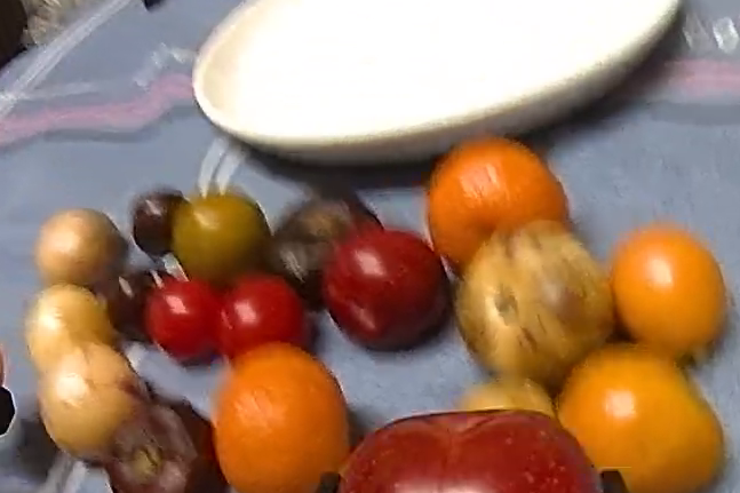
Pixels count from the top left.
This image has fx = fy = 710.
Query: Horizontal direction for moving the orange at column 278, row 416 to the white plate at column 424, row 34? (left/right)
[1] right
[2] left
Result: 1
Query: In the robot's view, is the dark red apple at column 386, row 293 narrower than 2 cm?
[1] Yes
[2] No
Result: 2
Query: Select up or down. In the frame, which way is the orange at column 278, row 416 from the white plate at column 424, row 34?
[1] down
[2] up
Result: 1
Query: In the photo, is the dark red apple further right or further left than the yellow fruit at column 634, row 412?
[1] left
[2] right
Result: 1
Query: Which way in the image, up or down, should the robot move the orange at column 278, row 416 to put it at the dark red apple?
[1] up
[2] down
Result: 1
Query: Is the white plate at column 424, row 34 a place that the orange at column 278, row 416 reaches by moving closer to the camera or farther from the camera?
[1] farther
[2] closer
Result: 1
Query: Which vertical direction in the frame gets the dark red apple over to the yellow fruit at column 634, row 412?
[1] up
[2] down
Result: 2
